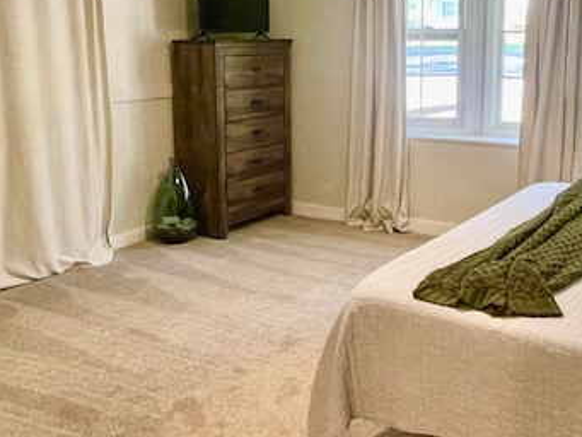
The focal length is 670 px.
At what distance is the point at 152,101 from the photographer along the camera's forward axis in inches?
177

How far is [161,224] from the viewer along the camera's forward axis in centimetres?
454

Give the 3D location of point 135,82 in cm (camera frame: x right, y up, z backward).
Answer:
(-101, 89, -436)

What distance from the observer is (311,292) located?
11.7 feet

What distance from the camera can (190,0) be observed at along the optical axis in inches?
182

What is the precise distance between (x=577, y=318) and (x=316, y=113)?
3489 millimetres

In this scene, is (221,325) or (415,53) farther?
(415,53)

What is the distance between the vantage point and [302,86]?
495 centimetres

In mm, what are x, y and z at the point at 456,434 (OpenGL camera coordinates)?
(430, -555, -1749)

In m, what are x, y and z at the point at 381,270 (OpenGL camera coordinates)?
(0.28, -0.16, -2.03)

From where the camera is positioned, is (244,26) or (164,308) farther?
(244,26)

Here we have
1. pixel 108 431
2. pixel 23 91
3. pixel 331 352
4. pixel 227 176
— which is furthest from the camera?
pixel 227 176

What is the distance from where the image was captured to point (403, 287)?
1.87 m

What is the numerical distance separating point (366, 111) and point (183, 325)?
2.11m

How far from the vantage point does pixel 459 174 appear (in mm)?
4407

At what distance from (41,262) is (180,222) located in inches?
37.8

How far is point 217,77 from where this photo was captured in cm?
429

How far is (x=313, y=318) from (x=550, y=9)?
225cm

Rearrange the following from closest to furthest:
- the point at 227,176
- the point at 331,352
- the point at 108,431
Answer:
1. the point at 331,352
2. the point at 108,431
3. the point at 227,176

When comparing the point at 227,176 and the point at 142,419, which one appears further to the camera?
the point at 227,176

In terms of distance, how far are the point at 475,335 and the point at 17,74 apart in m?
2.92

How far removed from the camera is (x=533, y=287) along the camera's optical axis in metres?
1.77

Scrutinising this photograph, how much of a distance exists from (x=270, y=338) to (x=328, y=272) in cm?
93
